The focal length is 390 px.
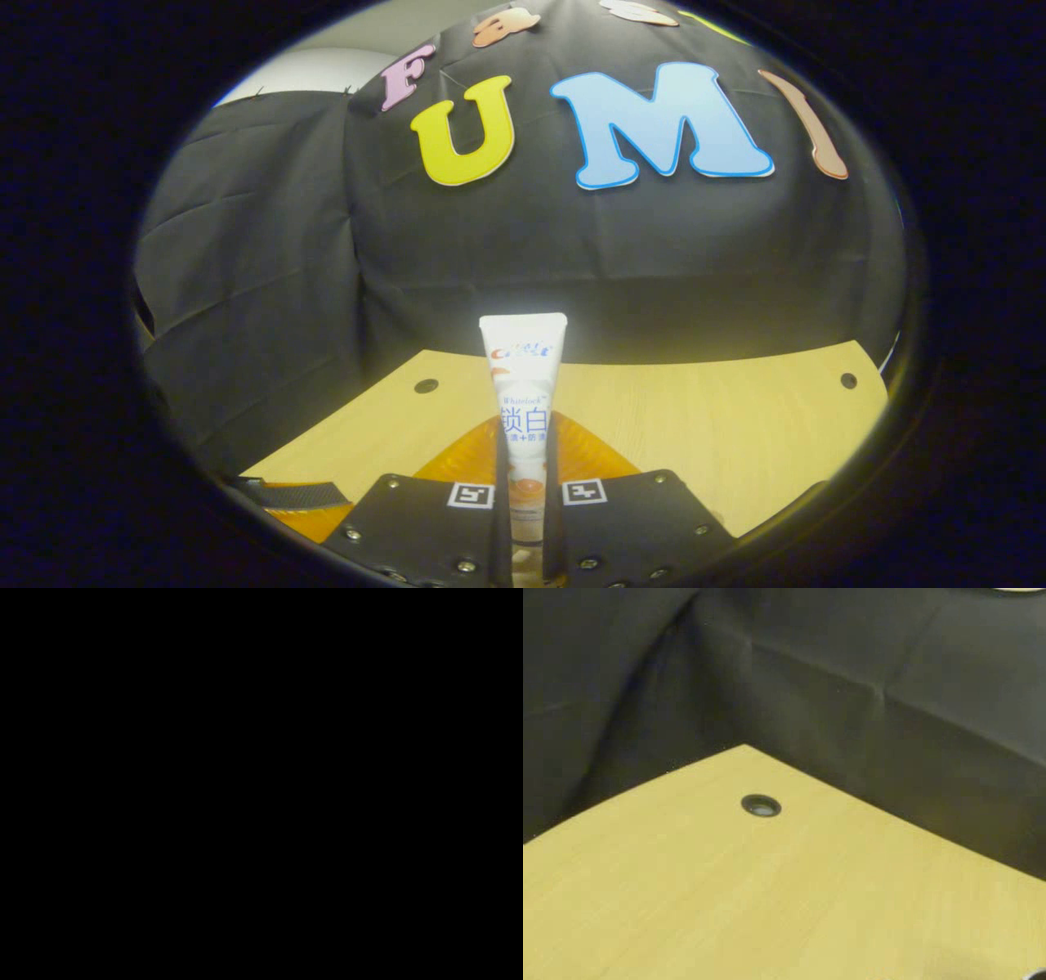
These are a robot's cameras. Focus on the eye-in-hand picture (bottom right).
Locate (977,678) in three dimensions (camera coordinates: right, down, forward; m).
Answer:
(0.300, -0.206, 0.546)

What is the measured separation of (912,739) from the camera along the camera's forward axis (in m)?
0.625

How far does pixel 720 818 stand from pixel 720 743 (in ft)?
1.258

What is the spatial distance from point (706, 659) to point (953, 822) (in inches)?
26.94

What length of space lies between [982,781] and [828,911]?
1.244ft

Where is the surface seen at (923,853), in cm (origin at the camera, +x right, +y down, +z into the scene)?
(20.8, 12.2, 54.0)

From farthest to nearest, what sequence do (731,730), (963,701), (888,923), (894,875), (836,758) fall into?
(731,730) > (836,758) > (963,701) > (894,875) > (888,923)

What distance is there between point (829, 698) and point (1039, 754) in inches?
15.60

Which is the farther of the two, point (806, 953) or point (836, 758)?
point (836, 758)

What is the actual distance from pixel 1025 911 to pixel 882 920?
23.5cm

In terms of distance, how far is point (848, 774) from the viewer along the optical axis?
705 millimetres

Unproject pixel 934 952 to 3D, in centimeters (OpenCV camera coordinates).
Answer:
(14.3, 20.5, 34.5)

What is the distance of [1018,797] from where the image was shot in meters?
0.543

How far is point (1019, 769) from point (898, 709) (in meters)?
0.241

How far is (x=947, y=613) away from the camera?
0.553 meters

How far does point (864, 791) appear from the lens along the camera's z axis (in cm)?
69.4

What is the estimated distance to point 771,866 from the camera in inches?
17.49

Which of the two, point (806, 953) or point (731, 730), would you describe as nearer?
point (806, 953)

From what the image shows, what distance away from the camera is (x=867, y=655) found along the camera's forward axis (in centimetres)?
64.3

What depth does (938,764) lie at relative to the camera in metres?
0.608

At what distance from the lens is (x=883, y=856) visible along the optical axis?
0.512 meters

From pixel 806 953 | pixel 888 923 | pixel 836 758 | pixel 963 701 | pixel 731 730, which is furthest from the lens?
pixel 731 730

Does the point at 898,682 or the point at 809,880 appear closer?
the point at 809,880
